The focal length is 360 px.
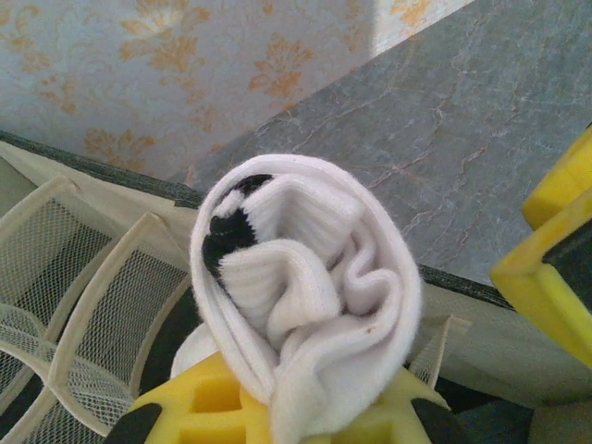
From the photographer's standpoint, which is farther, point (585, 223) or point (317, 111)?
point (317, 111)

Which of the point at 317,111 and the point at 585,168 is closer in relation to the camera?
the point at 585,168

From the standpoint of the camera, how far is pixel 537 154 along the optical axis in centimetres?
25.4

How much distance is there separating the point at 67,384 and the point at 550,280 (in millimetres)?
157

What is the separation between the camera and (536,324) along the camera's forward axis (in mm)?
91

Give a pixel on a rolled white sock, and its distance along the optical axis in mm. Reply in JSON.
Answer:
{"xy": [305, 286], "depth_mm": 59}

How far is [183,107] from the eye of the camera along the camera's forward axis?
0.841 feet

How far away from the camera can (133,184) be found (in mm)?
147

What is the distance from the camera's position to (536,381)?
14.5 centimetres

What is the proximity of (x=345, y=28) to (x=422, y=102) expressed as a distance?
8.6cm

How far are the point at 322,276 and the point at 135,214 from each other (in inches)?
5.24

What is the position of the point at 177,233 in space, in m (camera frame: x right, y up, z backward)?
(-0.051, -0.005, -0.164)

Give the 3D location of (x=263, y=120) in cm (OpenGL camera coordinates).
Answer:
(-2.4, 8.6, -30.5)

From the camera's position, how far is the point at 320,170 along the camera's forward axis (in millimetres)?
69

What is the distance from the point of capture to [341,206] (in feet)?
0.207

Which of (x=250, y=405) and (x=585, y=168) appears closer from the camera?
(x=250, y=405)

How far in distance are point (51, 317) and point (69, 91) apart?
0.140 metres

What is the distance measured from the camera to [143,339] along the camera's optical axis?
8.20 inches
